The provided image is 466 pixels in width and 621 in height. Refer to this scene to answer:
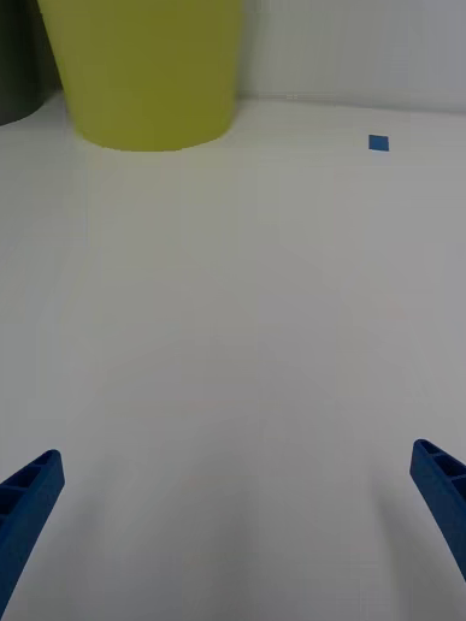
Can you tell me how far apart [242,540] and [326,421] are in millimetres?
66

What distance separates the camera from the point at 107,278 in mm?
286

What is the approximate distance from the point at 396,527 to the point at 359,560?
0.020m

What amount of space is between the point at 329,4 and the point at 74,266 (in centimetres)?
39.7

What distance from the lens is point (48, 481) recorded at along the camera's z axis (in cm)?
13.1

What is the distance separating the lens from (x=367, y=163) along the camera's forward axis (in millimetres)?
428

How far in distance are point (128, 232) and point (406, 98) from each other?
39.0 cm

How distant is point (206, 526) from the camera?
0.172m

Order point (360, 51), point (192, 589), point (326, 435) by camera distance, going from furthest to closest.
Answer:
1. point (360, 51)
2. point (326, 435)
3. point (192, 589)

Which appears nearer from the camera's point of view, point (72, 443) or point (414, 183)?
point (72, 443)

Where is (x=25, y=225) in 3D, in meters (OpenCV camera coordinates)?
(-0.145, -0.059, 0.331)

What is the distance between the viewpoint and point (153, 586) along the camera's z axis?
0.513ft

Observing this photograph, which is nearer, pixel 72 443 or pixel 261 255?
pixel 72 443

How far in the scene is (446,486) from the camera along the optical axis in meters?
0.120

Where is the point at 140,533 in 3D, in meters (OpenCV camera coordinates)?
(-0.034, 0.082, 0.170)

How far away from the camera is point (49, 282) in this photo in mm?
282

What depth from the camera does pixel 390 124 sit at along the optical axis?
50.7cm
